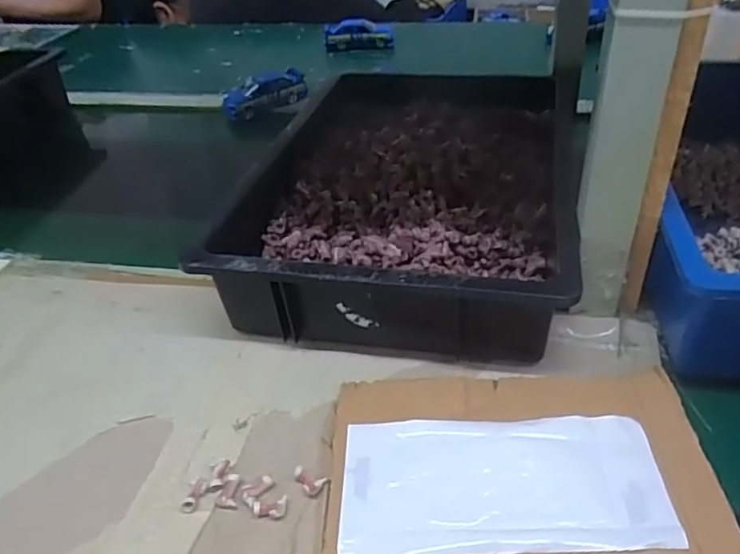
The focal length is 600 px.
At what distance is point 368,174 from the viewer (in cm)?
64.8

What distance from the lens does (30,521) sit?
1.392 ft

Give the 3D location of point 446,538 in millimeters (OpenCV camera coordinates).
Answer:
(49, 167, 378)

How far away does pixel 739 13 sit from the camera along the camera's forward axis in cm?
87.8

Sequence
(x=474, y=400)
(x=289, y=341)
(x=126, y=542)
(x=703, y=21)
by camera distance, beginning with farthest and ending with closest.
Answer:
(x=289, y=341) → (x=474, y=400) → (x=126, y=542) → (x=703, y=21)

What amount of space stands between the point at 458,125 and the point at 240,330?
35.3cm

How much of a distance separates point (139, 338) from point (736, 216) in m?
0.616

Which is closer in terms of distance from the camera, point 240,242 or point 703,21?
point 703,21

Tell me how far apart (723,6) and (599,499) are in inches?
33.67

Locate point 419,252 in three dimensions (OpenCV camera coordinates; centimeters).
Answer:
(4.4, -2.2, 52.5)

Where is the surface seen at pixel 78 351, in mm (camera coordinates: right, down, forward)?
(-255, 66, 543)

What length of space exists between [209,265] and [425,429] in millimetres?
210

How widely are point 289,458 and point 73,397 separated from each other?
0.198 meters

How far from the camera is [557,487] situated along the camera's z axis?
15.59 inches

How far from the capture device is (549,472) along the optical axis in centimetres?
40.4

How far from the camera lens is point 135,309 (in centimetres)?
57.8

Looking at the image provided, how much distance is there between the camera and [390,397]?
0.466 m

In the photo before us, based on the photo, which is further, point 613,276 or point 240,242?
point 240,242

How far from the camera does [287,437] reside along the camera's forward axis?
0.455 metres

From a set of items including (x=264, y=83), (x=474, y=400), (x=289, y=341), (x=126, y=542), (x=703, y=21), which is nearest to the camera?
(x=703, y=21)

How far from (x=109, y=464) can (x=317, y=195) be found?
32.0 centimetres

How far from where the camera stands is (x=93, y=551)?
1.325 ft

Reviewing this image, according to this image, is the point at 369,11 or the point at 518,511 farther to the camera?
the point at 369,11
